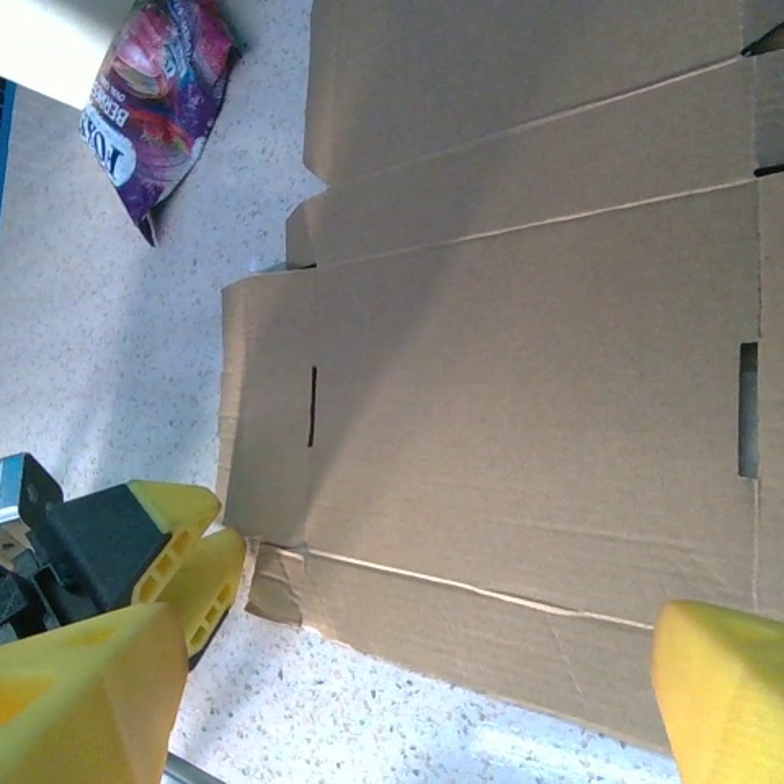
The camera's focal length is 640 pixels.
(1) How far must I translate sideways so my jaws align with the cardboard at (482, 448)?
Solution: 2.8 cm right
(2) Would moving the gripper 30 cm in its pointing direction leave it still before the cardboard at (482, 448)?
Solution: No
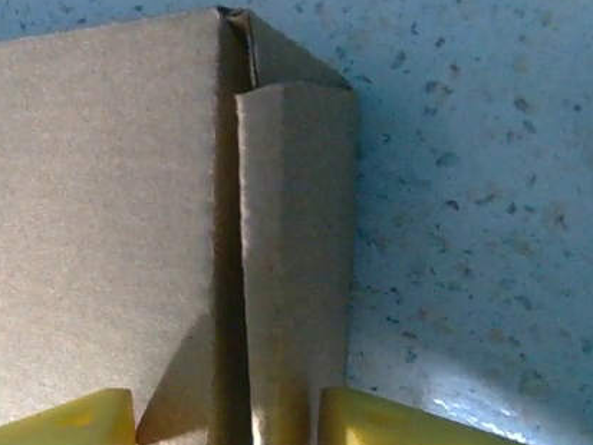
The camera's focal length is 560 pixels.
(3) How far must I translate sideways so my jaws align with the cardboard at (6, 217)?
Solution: 4.7 cm left
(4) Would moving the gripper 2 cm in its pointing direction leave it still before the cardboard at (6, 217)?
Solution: Yes
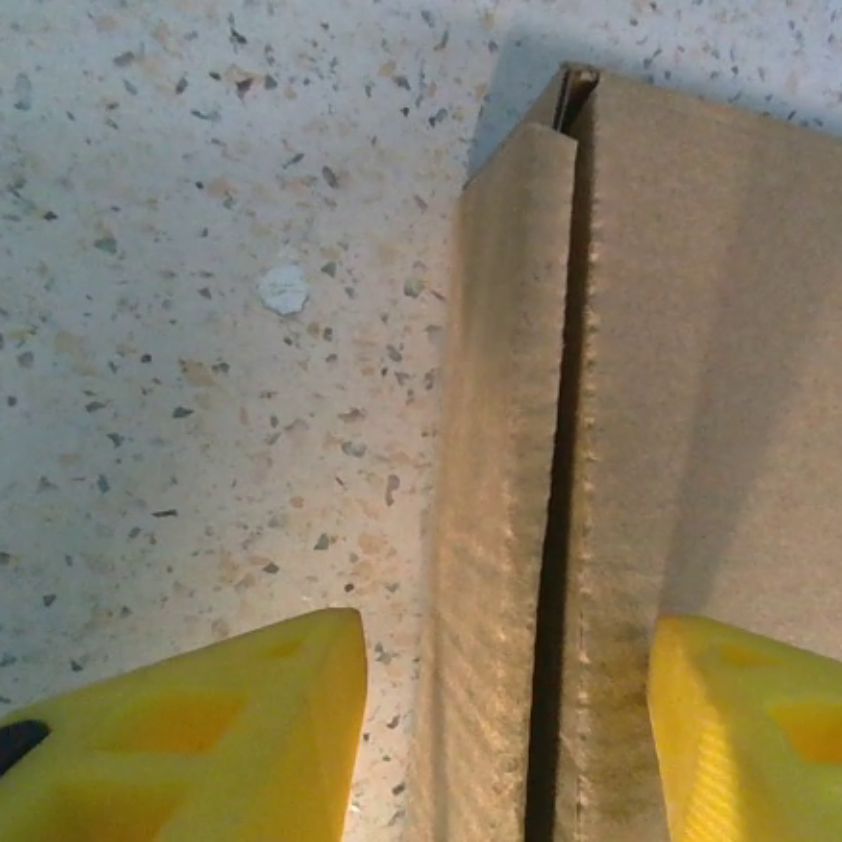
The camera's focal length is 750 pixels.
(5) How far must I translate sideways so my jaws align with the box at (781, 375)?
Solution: 4.0 cm right
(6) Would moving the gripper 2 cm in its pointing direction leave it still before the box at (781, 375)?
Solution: Yes
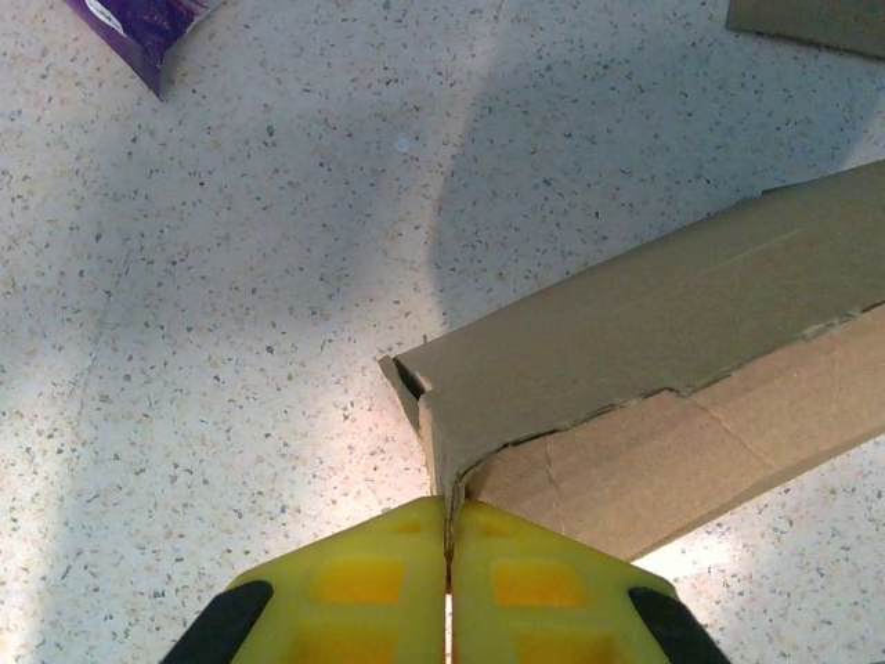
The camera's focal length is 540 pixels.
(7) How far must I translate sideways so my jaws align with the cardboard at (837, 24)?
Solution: 19.4 cm right
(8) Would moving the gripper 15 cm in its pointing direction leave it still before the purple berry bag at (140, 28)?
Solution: Yes
